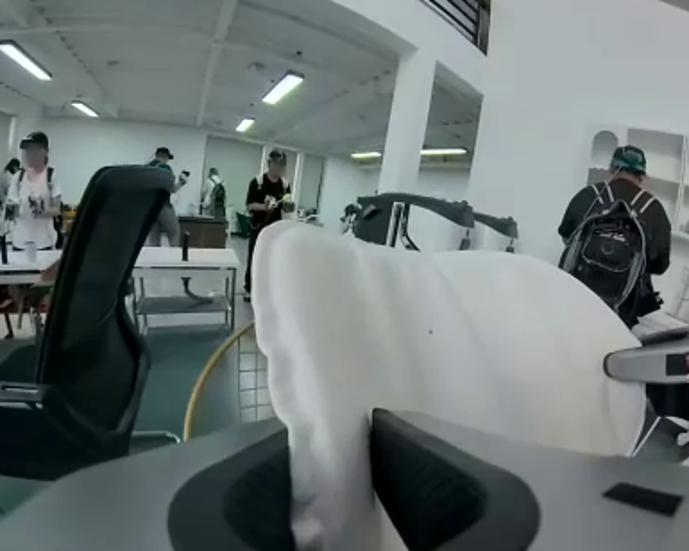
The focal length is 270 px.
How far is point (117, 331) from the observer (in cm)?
61.8

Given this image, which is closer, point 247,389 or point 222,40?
point 247,389

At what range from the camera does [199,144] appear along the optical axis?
463.6 centimetres

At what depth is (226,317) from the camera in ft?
6.71

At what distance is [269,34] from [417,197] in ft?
7.94

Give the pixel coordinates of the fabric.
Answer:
[450, 337]

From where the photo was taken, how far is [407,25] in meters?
1.65

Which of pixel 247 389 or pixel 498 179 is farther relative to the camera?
pixel 498 179

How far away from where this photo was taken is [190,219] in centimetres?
377.8

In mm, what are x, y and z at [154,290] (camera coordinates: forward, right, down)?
(1929, -1533, 123)

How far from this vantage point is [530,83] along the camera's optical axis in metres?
1.81

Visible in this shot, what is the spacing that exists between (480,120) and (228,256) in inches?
104.46

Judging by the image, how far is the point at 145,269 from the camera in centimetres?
144.9

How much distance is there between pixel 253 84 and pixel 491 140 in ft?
11.09

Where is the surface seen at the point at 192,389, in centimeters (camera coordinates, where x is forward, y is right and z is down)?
(120.0, -76.5, 57.3)

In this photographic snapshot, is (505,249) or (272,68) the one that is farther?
(272,68)

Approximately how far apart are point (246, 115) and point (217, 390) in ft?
16.91

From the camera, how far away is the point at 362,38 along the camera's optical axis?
207.2 centimetres
